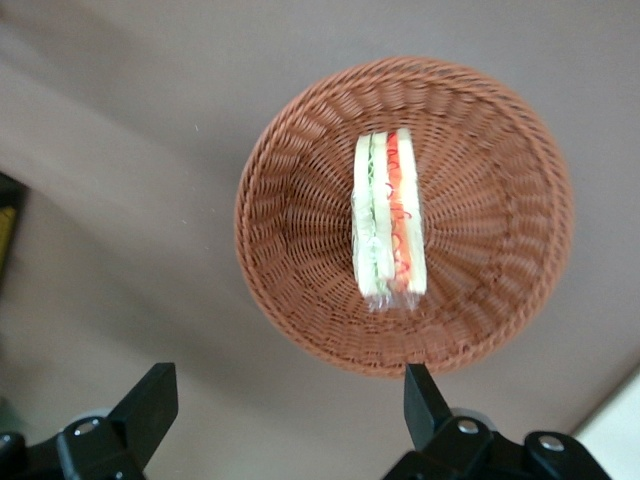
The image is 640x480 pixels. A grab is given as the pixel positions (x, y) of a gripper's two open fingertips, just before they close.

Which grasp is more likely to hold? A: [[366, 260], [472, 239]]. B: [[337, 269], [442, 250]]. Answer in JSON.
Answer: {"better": "B", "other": "finger_hits_object"}

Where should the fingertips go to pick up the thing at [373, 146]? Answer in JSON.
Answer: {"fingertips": [[341, 214], [435, 214]]}

